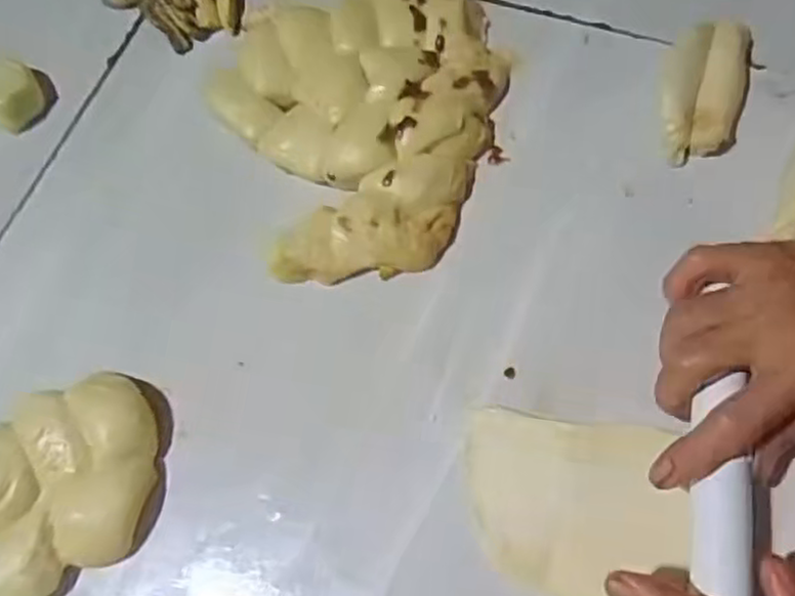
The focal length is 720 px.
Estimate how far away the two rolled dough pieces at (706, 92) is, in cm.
41.6
